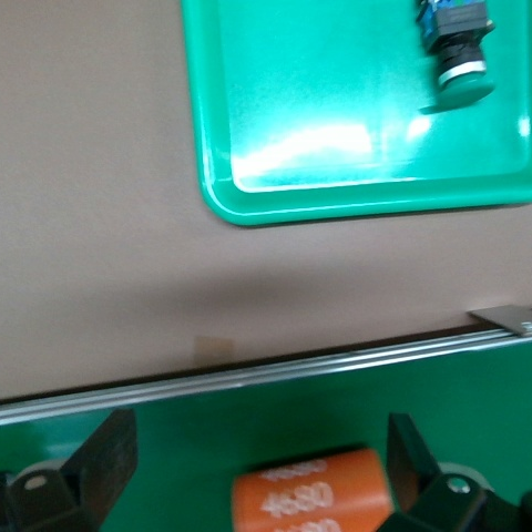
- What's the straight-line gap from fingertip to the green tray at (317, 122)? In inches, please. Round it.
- 8 in
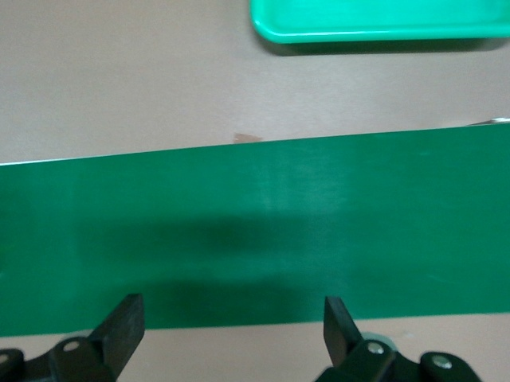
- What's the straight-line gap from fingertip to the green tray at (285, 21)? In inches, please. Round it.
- 10 in
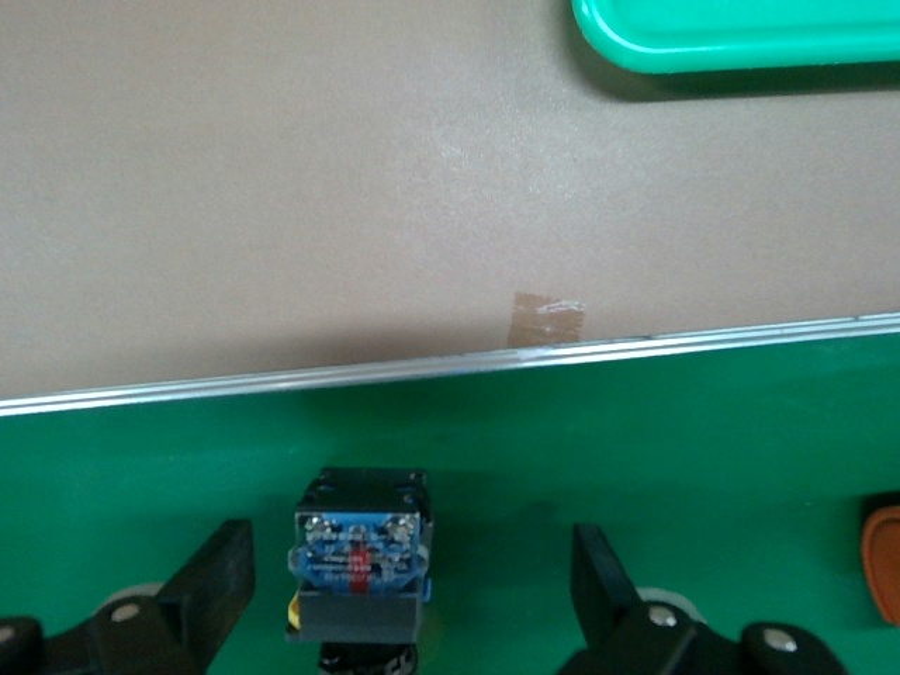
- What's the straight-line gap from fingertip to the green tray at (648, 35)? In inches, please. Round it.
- 7 in
